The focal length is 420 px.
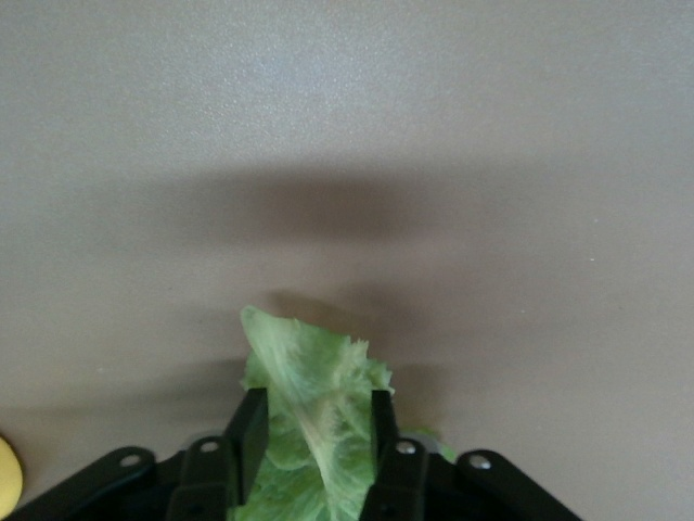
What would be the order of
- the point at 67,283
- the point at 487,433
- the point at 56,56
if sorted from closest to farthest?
1. the point at 56,56
2. the point at 67,283
3. the point at 487,433

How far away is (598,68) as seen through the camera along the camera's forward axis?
155mm

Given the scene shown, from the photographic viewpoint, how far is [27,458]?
18.5 cm

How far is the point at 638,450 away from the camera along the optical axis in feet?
0.679

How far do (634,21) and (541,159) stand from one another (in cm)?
5.7

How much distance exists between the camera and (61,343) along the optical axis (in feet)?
0.562

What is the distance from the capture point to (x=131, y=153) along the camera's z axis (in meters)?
0.153

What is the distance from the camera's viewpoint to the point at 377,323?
17.8cm

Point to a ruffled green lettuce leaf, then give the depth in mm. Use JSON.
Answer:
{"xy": [309, 375], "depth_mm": 157}

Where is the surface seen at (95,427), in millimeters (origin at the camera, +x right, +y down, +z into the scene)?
(-112, 72, 183)

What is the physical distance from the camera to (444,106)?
156mm

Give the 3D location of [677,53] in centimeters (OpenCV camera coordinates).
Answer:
(12.3, -7.8, 15.6)

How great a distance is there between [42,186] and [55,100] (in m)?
0.031

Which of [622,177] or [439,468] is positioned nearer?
[439,468]

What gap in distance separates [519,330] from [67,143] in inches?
7.64

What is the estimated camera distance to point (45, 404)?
0.585 ft

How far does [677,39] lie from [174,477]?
0.732ft

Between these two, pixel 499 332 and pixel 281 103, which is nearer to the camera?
pixel 281 103
